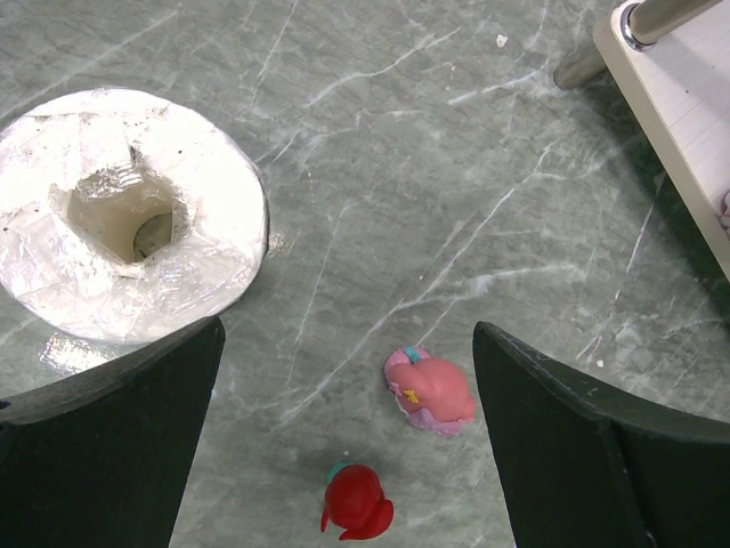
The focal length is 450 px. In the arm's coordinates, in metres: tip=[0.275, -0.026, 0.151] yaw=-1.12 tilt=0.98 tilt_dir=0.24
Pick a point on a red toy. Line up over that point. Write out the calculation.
Red toy: at (358, 507)
Going straight down, the gripper lands at: (286, 318)
Offset right in the picture ≈ 0.036 m
Offset up in the picture ≈ -0.101 m
Picture right, in the arm's axes = (cos(yaw), sin(yaw)) = (cos(-1.12), sin(-1.12)) = (0.436, -0.900)
Picture up, in the arm's axes = (-sin(yaw), cos(yaw)) = (0.900, 0.436)
Move = offset right · picture right + offset up · picture up = 0.036 · (0.436, -0.900) + (-0.101) · (0.900, 0.436) = (-0.075, -0.076) m
Goal = tip + move = (0.275, -0.026) + (-0.075, -0.076) = (0.200, -0.102) m
Distance to move = √((-0.075)² + (-0.076)²) = 0.107 m
Lined up already (within 0.02 m)? 0.107 ≥ 0.02, so no
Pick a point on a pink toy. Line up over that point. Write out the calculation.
Pink toy: at (429, 387)
Going straight down, the gripper lands at: (286, 318)
Offset right in the picture ≈ 0.072 m
Offset up in the picture ≈ -0.036 m
Picture right, in the arm's axes = (cos(yaw), sin(yaw)) = (cos(-1.12), sin(-1.12)) = (0.436, -0.900)
Picture up, in the arm's axes = (-sin(yaw), cos(yaw)) = (0.900, 0.436)
Move = offset right · picture right + offset up · picture up = 0.072 · (0.436, -0.900) + (-0.036) · (0.900, 0.436) = (-0.001, -0.080) m
Goal = tip + move = (0.275, -0.026) + (-0.001, -0.080) = (0.274, -0.106) m
Distance to move = √((-0.001)² + (-0.080)²) = 0.080 m
Lined up already (within 0.02 m)? 0.080 ≥ 0.02, so no
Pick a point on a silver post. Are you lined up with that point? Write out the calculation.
Silver post: at (655, 17)
Going straight down, the gripper lands at: (286, 318)
Offset right in the picture ≈ 0.202 m
Offset up in the picture ≈ 0.185 m
Picture right, in the arm's axes = (cos(yaw), sin(yaw)) = (cos(-1.12), sin(-1.12)) = (0.436, -0.900)
Picture up, in the arm's axes = (-sin(yaw), cos(yaw)) = (0.900, 0.436)
Move = offset right · picture right + offset up · picture up = 0.202 · (0.436, -0.900) + 0.185 · (0.900, 0.436) = (0.255, -0.101) m
Goal = tip + move = (0.275, -0.026) + (0.255, -0.101) = (0.530, -0.127) m
Distance to move = √(0.255² + (-0.101)²) = 0.274 m
Lined up (within 0.02 m)? 0.274 ≥ 0.02, so no
